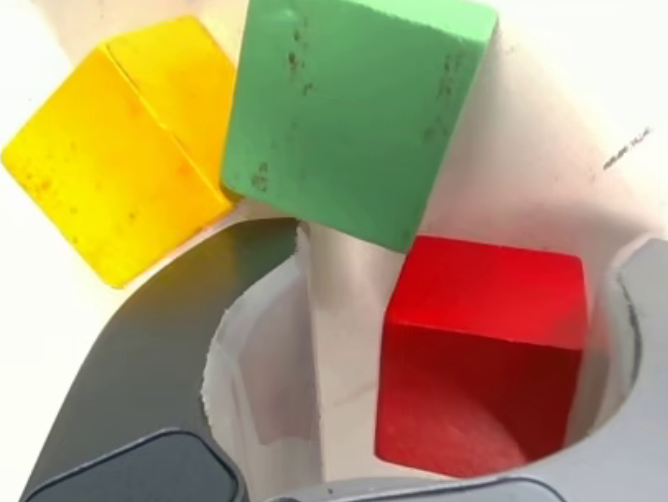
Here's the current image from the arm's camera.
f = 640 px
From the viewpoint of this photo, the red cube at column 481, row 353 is 4.7 inches away.
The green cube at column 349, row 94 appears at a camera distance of 4.4 inches.
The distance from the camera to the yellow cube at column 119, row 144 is 5.0 inches.
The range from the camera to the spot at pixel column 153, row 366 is 3.3 inches.
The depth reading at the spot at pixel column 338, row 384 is 7.5 inches.
